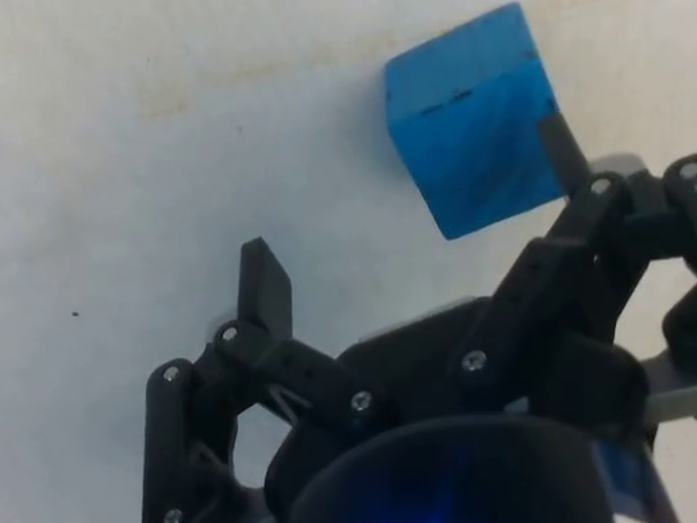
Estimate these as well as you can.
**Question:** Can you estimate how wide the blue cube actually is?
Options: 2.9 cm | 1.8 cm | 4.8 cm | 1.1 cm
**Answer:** 4.8 cm

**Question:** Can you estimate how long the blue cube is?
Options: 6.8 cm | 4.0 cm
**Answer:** 6.8 cm

